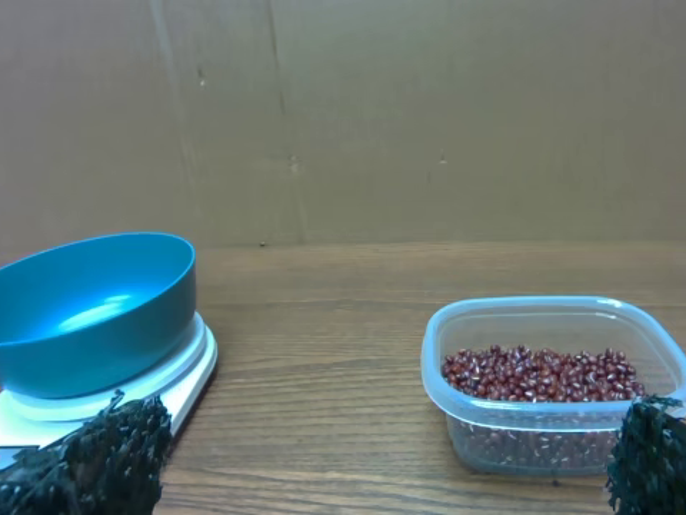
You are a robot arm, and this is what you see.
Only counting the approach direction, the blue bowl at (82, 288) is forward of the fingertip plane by 11.5 inches.
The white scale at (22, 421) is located 14.4 inches from the end effector's fingertips.
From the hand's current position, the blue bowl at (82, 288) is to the left.
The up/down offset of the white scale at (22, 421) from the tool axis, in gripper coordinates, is 6.8 inches down.
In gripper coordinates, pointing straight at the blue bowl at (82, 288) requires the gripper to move down.
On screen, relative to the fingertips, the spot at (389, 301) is higher.
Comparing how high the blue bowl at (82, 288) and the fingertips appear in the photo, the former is higher.
